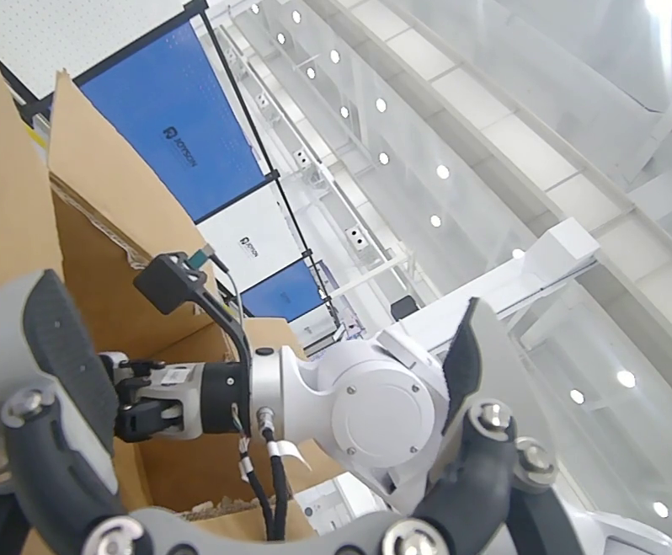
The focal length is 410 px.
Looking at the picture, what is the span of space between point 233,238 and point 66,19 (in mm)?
2138

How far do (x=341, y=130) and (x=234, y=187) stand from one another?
6380mm

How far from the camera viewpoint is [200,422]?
281mm

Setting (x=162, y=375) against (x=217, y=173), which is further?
(x=217, y=173)

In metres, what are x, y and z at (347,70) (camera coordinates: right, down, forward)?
(0.232, -4.251, 8.377)

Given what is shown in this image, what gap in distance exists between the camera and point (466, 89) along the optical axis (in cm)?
692.8

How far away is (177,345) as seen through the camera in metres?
0.491

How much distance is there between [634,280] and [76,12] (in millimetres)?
6551

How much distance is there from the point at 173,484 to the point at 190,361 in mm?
143

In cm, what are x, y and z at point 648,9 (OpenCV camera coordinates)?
(333.5, -284.9, 450.7)

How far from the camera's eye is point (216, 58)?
2270 mm

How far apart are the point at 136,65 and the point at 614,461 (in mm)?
8785

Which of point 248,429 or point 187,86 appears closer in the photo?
point 248,429

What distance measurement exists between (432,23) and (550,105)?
2.521m

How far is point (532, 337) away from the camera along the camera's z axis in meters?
7.584

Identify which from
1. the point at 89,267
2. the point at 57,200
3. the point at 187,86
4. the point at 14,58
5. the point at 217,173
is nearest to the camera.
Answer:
the point at 57,200

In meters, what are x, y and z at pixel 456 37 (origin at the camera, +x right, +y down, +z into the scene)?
(1.976, -3.963, 6.952)

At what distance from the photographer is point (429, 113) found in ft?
24.330

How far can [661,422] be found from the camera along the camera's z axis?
6377 mm

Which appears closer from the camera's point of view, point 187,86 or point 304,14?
point 187,86

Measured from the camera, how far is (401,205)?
857.1 centimetres

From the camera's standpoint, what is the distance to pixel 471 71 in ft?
23.075

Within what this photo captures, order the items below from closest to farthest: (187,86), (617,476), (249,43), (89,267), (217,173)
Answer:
(89,267), (187,86), (217,173), (617,476), (249,43)
